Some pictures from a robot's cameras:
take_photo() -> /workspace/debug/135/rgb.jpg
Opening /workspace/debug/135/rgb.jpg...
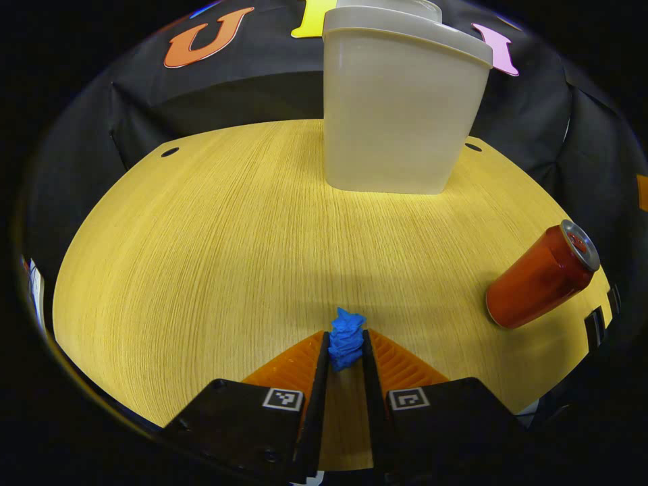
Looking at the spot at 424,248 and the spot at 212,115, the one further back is the spot at 212,115.
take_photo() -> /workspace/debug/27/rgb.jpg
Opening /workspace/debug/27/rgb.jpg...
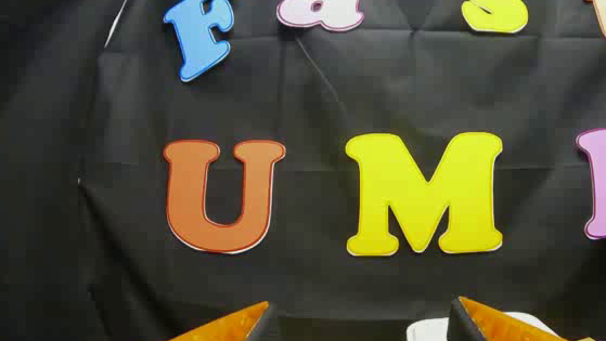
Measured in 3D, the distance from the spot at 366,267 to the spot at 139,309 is 22.8 in.
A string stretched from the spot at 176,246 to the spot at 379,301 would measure 18.4 in.
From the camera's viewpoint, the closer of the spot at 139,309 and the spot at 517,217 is the spot at 517,217.
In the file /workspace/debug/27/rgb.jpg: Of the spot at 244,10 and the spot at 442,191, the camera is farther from the spot at 244,10.
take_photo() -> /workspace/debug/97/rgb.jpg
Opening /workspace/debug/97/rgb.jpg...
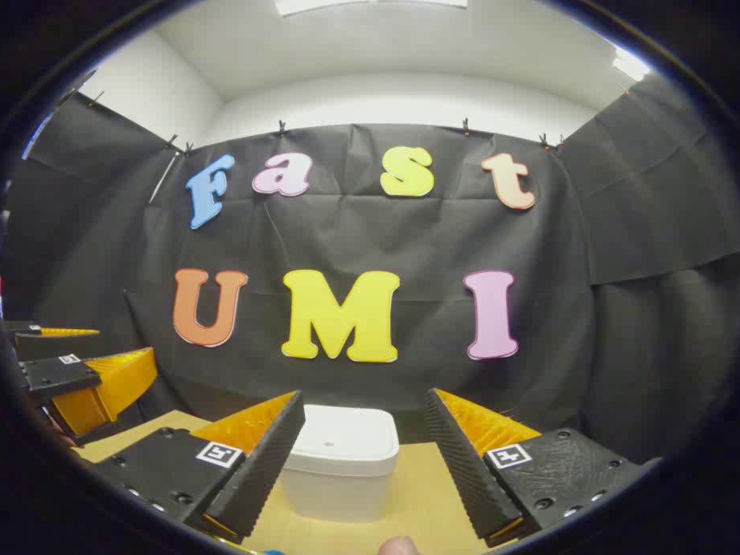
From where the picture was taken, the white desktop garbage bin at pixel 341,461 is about 9.8 in away.
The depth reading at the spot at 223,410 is 25.2 in.
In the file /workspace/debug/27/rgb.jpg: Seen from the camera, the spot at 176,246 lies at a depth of 29.2 in.
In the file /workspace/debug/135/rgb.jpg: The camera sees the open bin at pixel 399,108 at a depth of 6.3 in.
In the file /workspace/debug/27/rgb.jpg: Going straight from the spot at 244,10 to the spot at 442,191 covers 27.7 in.
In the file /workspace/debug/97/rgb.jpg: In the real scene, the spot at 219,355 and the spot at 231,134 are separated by 46.9 in, point to point.
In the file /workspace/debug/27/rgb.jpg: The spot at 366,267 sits 26.8 in from the camera.
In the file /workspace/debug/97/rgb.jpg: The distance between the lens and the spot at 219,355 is 26.8 in.
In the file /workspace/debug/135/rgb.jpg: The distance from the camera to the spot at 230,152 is 13.8 in.
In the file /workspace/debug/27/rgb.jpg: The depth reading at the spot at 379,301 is 26.3 in.
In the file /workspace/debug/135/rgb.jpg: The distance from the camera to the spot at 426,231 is 8.3 in.
